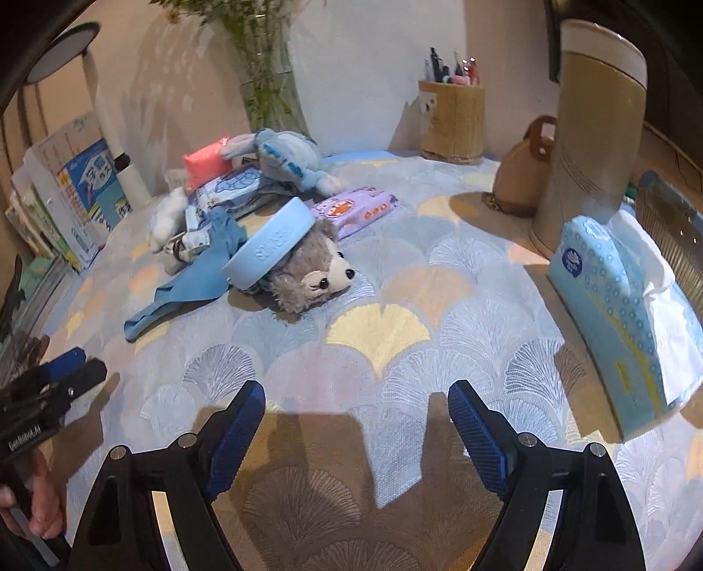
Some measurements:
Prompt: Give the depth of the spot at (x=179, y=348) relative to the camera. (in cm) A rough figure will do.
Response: about 16 centimetres

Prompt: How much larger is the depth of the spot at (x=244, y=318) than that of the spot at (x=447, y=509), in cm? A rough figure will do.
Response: about 8 centimetres

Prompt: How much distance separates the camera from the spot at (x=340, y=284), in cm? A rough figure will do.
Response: about 16 centimetres

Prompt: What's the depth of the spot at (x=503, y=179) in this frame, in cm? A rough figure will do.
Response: about 20 centimetres

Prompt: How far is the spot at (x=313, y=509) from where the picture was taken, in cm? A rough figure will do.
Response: about 10 centimetres

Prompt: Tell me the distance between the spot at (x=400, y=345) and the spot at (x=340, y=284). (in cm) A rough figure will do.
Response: about 5 centimetres

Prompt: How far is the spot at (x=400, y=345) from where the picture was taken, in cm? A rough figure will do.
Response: about 15 centimetres

